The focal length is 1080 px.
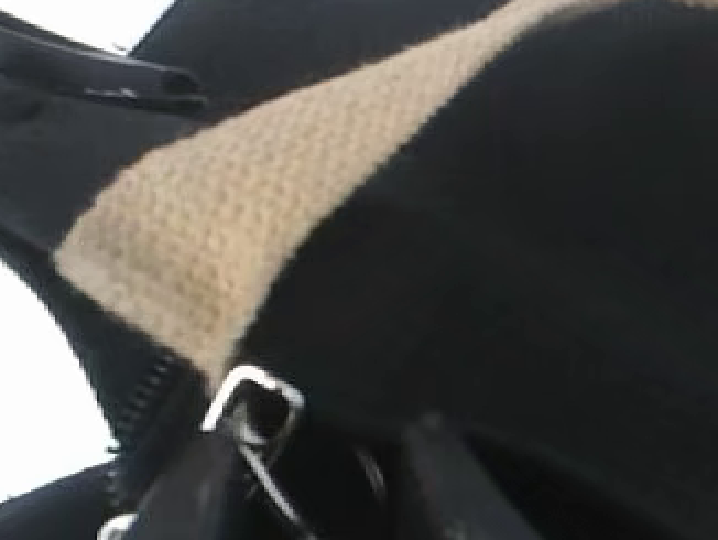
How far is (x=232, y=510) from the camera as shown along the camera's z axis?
0.331 ft

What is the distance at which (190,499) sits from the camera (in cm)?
9.8

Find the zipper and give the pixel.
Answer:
(150, 411)

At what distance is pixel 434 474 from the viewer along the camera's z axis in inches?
4.08

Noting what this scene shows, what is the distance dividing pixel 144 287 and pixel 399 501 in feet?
0.115

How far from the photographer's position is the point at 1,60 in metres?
0.142

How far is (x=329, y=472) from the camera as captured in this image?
0.347 ft

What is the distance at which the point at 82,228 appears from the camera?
10.1 cm

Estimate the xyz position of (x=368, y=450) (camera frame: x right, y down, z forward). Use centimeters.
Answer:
(0.1, 1.8, 10.5)

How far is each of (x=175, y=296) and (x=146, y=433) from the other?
0.016m

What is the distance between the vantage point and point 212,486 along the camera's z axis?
0.332 feet

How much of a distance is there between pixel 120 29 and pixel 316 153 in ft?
0.781

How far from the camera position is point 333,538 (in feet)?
0.353

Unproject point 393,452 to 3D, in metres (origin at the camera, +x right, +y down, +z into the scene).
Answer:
(0.003, 0.018, 0.106)

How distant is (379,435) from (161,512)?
0.87 inches
